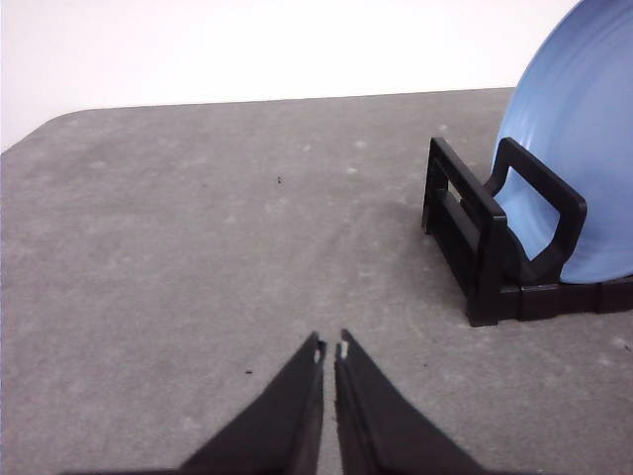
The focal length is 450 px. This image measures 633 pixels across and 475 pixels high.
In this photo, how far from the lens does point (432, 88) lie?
69.6 centimetres

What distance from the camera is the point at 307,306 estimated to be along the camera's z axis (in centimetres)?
30.0

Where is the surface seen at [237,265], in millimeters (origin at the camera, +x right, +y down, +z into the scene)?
(-69, 22, 341)

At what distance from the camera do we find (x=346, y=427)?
93 millimetres

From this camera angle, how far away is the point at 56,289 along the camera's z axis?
1.065ft

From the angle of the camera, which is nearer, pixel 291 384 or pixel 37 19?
pixel 291 384

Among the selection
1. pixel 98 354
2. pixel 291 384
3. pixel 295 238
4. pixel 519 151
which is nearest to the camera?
pixel 291 384

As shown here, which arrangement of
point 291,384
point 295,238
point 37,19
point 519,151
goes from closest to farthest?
point 291,384 → point 519,151 → point 295,238 → point 37,19

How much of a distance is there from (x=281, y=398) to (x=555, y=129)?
32.9 centimetres

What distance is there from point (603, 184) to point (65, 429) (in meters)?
0.345

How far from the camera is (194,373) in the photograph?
257 mm

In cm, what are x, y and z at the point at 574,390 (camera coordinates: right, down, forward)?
(12.9, 8.1, 23.9)

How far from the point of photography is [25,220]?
1.347ft

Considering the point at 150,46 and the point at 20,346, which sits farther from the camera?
the point at 150,46

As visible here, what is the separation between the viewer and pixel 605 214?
286 millimetres

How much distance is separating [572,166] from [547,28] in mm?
447

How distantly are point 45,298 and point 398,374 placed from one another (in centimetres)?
24.9

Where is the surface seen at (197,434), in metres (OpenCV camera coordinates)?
(-0.065, 0.098, 0.224)

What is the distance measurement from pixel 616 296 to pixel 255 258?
245mm

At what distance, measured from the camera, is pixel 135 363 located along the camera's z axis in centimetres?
26.5

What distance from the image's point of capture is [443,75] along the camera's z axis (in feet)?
2.251

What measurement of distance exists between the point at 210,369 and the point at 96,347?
7.6 cm

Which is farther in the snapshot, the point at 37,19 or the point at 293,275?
the point at 37,19
